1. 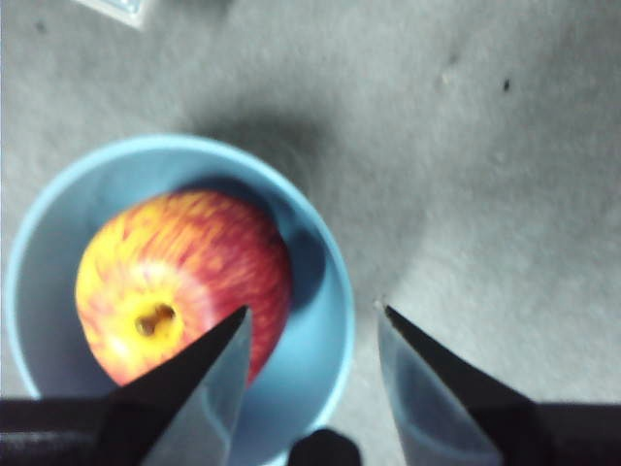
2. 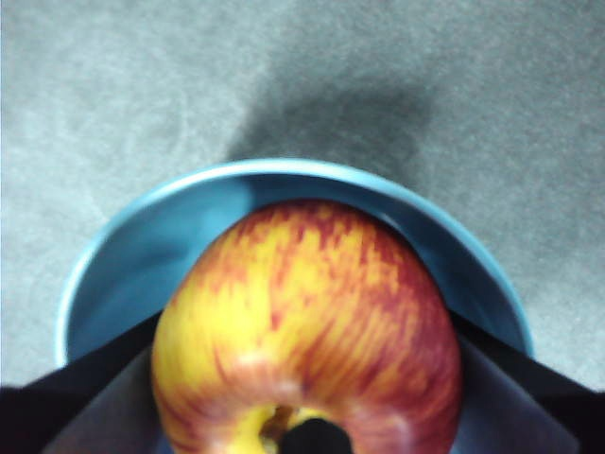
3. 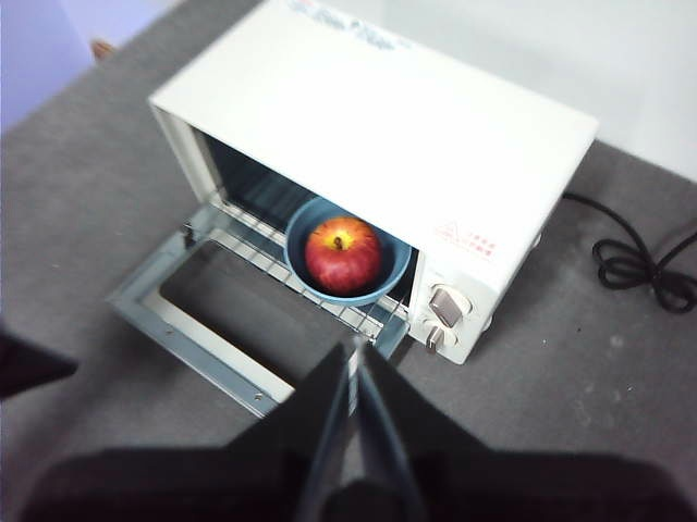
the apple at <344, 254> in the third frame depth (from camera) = 44 cm.
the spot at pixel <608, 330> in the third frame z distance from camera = 56 cm.
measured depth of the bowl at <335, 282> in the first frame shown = 16 cm.
